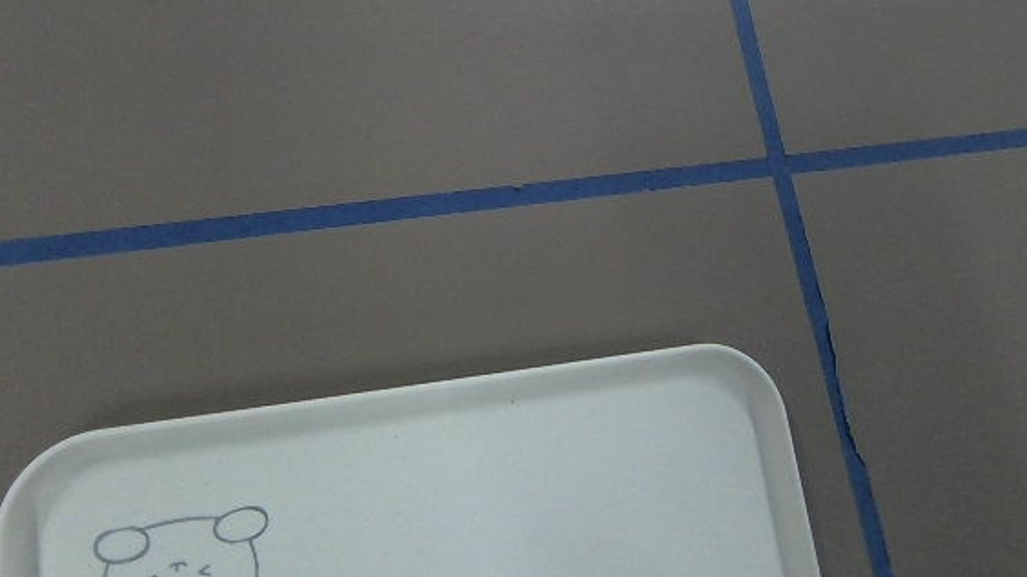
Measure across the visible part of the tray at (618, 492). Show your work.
True size ≈ 30.9 cm
Edge pixels: (13, 486), (800, 486)
Size in pixels = 800 − 13 = 787 px
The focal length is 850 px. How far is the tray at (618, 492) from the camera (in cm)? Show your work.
Depth = focal length × true size ÷ size in pixels = 850 × 30.9 ÷ 787 = 33.4 cm
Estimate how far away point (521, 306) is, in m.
0.367
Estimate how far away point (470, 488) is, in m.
0.342
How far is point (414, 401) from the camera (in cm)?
34.4
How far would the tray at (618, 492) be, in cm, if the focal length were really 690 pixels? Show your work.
Depth = focal length × true size ÷ size in pixels = 690 × 30.9 ÷ 787 = 27.1 cm
